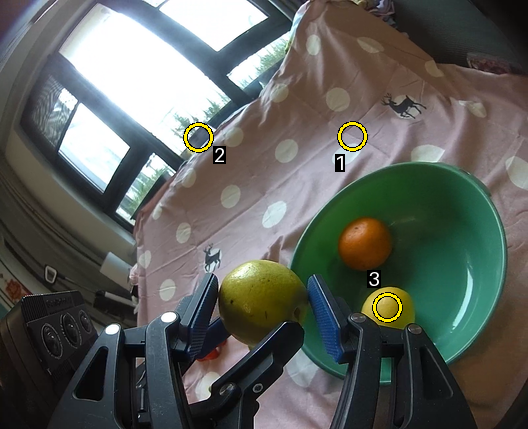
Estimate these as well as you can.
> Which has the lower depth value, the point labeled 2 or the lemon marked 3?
The lemon marked 3
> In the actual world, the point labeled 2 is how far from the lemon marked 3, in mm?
1351 mm
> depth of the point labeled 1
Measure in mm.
371 mm
